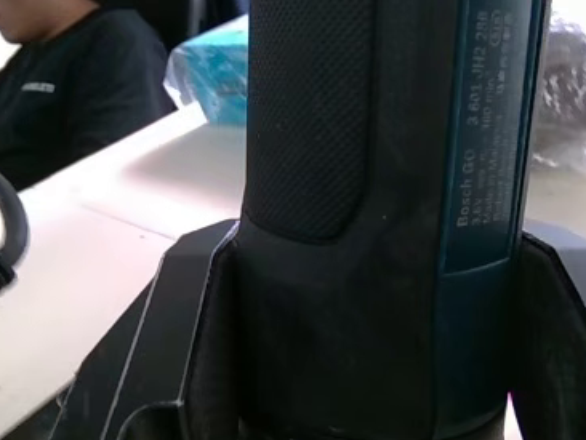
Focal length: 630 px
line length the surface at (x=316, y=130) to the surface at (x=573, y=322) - 3.4 centimeters
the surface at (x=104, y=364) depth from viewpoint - 6.4 centimeters
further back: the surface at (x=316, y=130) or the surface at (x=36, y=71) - the surface at (x=36, y=71)
